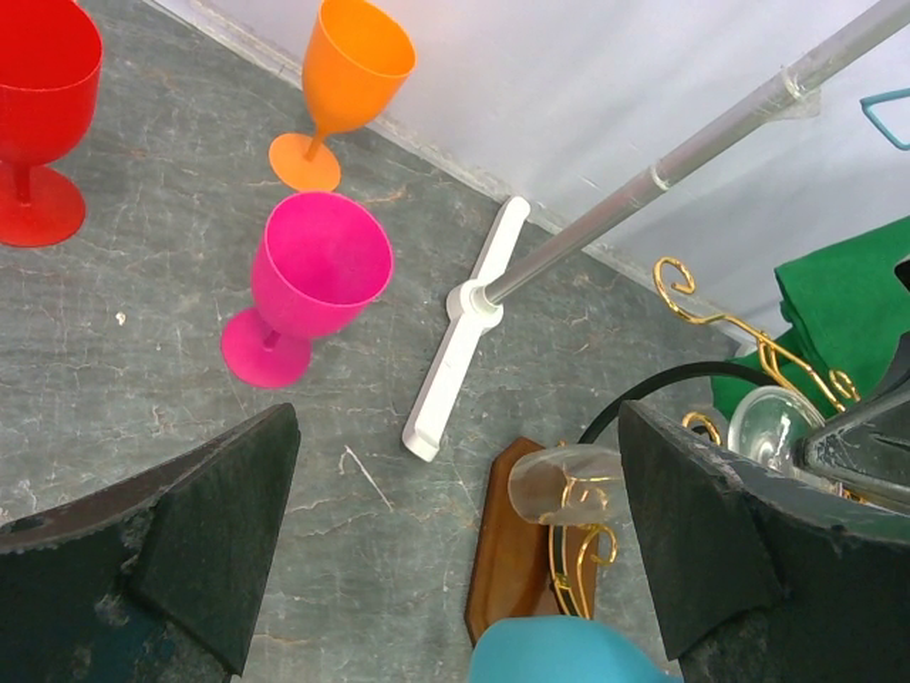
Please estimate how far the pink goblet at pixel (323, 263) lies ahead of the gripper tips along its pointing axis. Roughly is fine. approximately 23 centimetres
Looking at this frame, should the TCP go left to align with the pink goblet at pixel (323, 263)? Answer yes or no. yes
